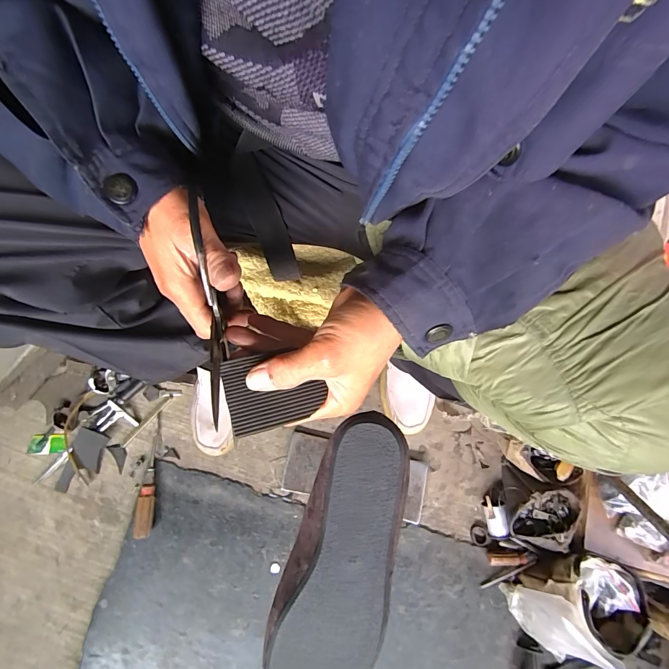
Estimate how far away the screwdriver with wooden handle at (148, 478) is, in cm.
63.8
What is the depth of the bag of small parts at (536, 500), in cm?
59.7
